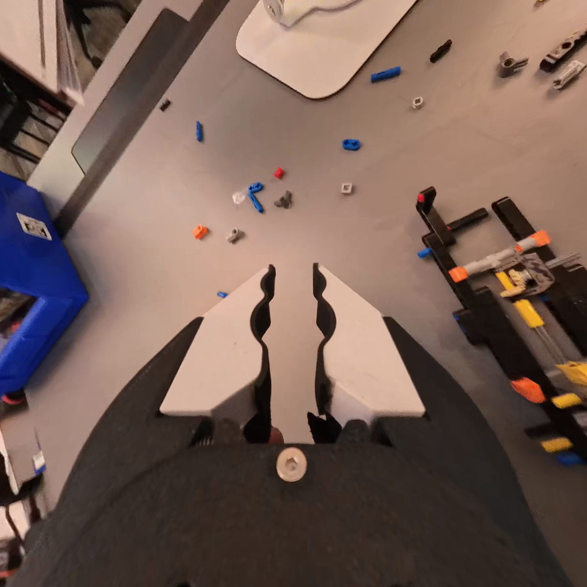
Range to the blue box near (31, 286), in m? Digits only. 0.263
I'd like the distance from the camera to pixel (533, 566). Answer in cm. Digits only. 4.0
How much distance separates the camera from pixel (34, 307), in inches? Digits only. 10.8
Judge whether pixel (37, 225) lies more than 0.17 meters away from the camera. yes
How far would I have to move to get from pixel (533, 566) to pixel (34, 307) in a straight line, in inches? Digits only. 15.9
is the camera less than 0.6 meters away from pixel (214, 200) yes
